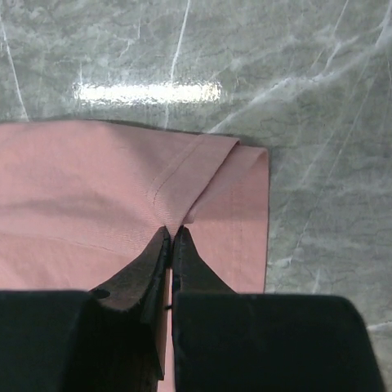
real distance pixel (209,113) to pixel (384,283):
17 cm
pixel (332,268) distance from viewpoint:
23 cm
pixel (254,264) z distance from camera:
25 cm
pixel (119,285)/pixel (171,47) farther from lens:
Pixel (171,47)
